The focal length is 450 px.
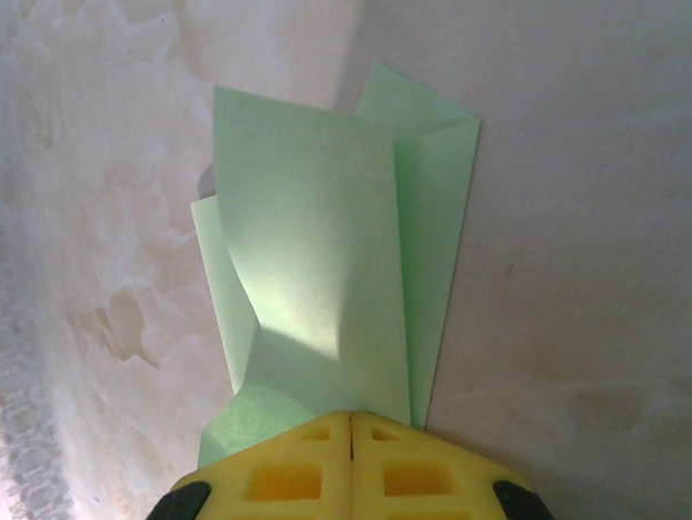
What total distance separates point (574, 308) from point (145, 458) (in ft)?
0.566

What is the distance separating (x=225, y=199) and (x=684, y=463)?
0.309ft

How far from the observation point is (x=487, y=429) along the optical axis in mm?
73

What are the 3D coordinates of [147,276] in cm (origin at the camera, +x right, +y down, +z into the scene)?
(-6.3, 0.5, 14.0)

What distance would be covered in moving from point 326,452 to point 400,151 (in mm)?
51

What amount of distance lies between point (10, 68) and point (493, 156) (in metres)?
0.202

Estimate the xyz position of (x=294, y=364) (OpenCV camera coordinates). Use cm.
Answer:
(-1.2, 2.4, 10.0)

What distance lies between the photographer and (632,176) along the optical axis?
5.4cm

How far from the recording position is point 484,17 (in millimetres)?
61

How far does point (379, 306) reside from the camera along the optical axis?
82mm

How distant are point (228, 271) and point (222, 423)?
0.047 meters

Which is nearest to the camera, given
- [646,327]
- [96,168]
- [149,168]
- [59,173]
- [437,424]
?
[646,327]

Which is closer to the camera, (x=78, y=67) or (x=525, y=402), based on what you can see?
(x=525, y=402)

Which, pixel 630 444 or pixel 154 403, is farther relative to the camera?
pixel 154 403

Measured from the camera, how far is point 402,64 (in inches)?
2.76

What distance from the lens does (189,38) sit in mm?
102

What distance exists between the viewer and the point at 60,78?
0.151m

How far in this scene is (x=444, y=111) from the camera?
6.7 cm

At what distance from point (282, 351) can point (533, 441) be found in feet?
0.182

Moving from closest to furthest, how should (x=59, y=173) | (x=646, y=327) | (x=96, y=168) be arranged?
1. (x=646, y=327)
2. (x=96, y=168)
3. (x=59, y=173)

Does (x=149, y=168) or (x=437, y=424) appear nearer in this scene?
(x=437, y=424)

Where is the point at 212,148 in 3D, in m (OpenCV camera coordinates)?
(-0.031, -0.026, 0.102)

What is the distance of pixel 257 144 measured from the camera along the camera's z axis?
92 mm
